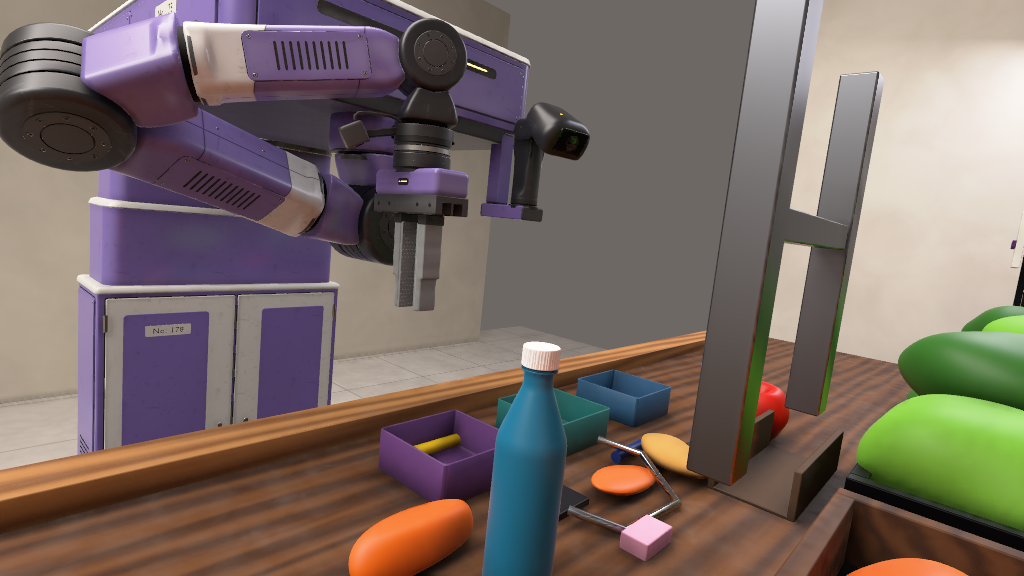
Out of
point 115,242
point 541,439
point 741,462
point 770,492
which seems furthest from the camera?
point 115,242

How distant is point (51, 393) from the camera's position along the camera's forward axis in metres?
2.833

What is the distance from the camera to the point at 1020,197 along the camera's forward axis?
248.1 centimetres

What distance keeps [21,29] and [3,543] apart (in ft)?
1.444

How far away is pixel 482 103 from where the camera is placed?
2.751 feet

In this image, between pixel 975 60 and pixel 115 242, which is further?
pixel 975 60

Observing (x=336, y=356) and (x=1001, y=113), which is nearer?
(x=1001, y=113)

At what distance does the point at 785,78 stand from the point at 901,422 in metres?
0.454

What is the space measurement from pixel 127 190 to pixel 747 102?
111.4 cm

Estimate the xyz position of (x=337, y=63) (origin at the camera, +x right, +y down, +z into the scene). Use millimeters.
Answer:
(-171, -221, 528)

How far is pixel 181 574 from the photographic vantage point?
42.9 centimetres

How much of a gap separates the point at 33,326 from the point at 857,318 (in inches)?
169.93

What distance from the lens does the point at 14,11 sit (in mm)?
2511

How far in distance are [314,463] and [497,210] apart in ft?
1.540

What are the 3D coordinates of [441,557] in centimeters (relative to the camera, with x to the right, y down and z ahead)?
(-6.1, 23.5, 46.8)

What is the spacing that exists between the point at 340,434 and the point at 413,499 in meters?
0.164

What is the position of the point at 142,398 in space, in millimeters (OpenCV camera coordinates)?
(-737, 220, 1072)

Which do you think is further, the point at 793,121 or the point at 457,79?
the point at 457,79

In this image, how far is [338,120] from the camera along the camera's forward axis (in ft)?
2.437

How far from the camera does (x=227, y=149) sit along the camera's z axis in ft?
1.944

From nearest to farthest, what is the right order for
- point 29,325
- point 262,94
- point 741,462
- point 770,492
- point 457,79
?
point 741,462 → point 262,94 → point 457,79 → point 770,492 → point 29,325

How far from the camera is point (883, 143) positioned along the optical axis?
282.6cm

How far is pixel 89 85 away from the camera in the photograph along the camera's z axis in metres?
0.466
